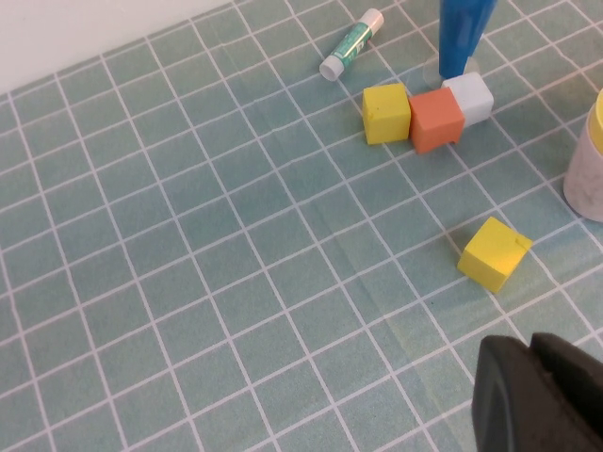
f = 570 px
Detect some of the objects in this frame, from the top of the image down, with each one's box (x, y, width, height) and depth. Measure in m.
blue plastic object: [439, 0, 58, 79], 0.458 m
green and white tube: [319, 8, 64, 73], 0.551 m
white cube: [442, 73, 52, 54], 0.486 m
yellow cube: [363, 83, 48, 62], 0.478 m
orange cube: [409, 88, 55, 65], 0.469 m
yellow cube: [458, 218, 74, 75], 0.415 m

